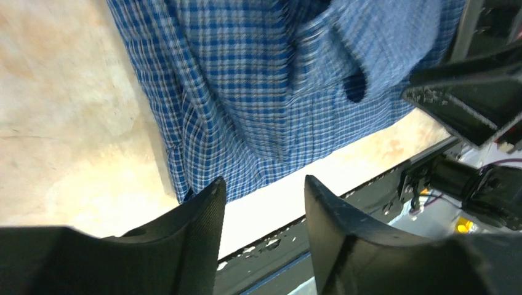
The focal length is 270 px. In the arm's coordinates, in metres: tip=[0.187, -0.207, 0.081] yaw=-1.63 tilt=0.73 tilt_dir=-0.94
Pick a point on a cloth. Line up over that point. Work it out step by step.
Cloth: at (273, 76)
Going straight down, the gripper lands at: (230, 154)
Gap right in the picture: about 0.009 m
Gap up in the picture: about 0.057 m
Picture right, in the arm's axes = (cos(yaw), sin(yaw)) = (cos(-1.63), sin(-1.63)) = (-0.059, -0.998)
Picture up, in the arm's axes = (-sin(yaw), cos(yaw)) = (0.998, -0.059)
Move = gap right * picture right + gap up * picture up = 0.009 * (-0.059, -0.998) + 0.057 * (0.998, -0.059) = (0.056, -0.012) m
Target = tip + move = (0.187, -0.207) + (0.056, -0.012) = (0.243, -0.219) m
Length of the move = sqrt(0.056^2 + (-0.012)^2) = 0.057 m
Lined up before moving (within 0.02 m)? 0.057 >= 0.02, so no
